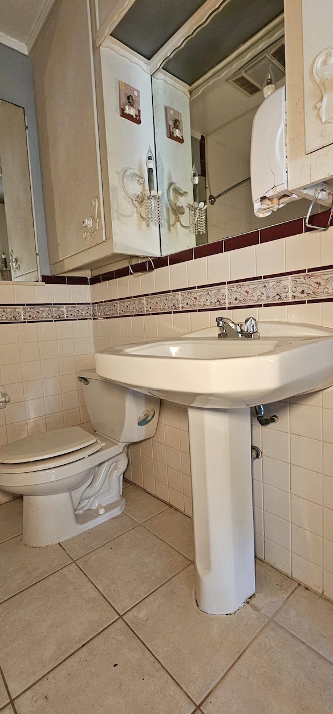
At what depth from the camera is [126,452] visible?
64.9 inches

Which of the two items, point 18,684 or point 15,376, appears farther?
point 15,376

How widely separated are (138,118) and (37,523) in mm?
1641

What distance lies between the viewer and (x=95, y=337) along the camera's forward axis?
6.20ft

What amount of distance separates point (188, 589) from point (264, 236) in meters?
1.14

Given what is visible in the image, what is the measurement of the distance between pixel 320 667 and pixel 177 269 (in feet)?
4.16

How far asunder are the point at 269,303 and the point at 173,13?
1068 mm

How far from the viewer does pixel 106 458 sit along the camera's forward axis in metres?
1.41

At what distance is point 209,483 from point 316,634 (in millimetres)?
507

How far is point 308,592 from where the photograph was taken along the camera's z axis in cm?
102

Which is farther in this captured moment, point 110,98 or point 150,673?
point 110,98

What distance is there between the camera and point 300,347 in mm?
650

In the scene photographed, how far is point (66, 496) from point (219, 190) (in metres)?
1.34

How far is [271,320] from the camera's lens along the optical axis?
3.33ft

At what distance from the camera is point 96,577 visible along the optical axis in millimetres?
1131

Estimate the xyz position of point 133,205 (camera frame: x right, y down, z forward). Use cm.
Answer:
(-13, -60, 128)

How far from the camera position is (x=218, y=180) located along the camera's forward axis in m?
1.24

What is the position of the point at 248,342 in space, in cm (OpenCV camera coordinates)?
(22, -4, 88)

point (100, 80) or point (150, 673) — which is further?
point (100, 80)

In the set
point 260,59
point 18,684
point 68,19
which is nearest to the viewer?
point 18,684

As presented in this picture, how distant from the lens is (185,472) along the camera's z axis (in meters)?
1.43

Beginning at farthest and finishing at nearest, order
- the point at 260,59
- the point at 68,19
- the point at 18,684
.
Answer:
the point at 68,19 > the point at 260,59 > the point at 18,684

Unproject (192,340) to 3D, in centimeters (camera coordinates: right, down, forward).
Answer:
(8, -5, 103)
